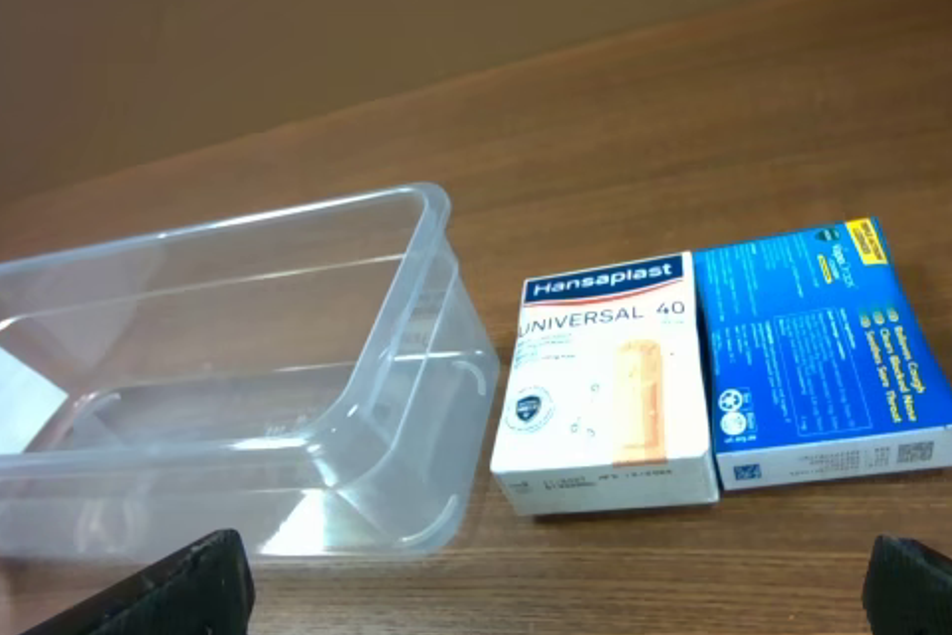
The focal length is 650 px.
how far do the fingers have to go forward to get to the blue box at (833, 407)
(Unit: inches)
4.7 in more.
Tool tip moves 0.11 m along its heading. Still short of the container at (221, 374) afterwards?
Yes
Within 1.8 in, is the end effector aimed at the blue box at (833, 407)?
No
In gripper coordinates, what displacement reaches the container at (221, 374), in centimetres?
You'd move 21.4 cm left, 11.2 cm down and 26.4 cm forward.
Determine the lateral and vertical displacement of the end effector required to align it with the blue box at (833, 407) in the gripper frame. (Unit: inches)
The in-plane displacement from the gripper axis to the blue box at (833, 407) amounts to 3.5 in right and 1.8 in down.
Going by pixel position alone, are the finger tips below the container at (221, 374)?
Yes.
